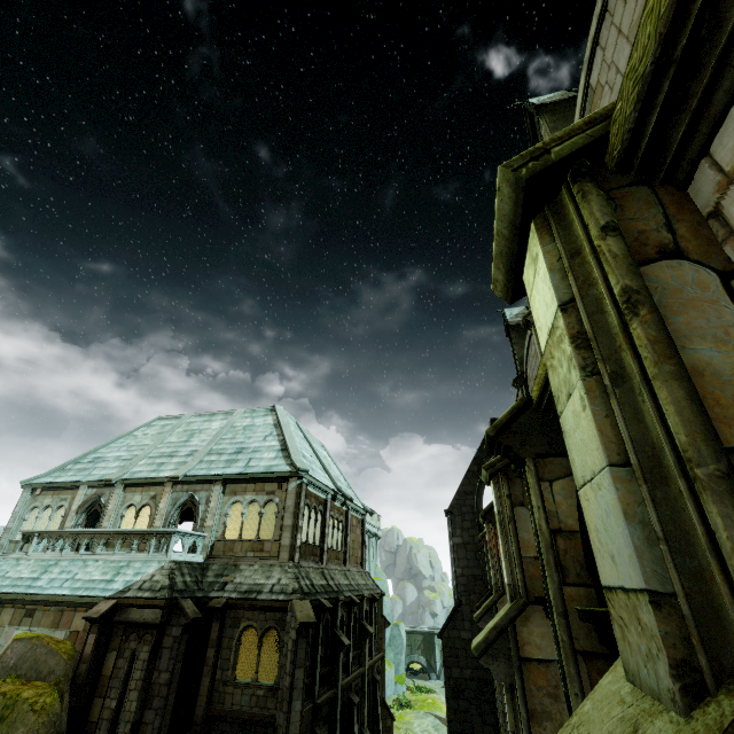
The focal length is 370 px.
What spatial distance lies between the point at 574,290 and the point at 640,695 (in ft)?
5.00

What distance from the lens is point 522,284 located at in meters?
2.46

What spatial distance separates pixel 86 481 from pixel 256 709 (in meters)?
16.1

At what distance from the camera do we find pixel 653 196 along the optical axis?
1730 millimetres

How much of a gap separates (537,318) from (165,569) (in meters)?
18.4

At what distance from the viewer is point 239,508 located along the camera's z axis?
107ft

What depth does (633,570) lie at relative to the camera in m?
1.21

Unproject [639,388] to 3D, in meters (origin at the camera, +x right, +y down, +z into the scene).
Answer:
(1.01, 0.08, 1.36)

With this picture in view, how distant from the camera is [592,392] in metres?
1.47

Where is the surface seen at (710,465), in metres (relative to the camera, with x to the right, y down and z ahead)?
(1.02, 0.29, 1.09)

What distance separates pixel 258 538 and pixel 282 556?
1695mm

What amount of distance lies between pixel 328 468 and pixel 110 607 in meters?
14.1

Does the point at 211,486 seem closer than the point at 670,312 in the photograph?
No

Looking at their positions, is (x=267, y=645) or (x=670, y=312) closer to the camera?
(x=670, y=312)

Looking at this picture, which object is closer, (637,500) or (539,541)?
(637,500)

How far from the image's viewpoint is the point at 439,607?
70.5m

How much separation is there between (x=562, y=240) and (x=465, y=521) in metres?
23.8

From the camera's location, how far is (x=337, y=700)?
16562 millimetres

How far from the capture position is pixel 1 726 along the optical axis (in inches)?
402

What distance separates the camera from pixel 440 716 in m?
30.2

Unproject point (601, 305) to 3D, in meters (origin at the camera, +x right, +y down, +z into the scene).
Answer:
(1.01, -0.26, 1.58)

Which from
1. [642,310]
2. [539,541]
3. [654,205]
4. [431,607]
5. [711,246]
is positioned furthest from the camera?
[431,607]

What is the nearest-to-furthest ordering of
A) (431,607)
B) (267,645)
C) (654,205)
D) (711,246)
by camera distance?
1. (711,246)
2. (654,205)
3. (267,645)
4. (431,607)
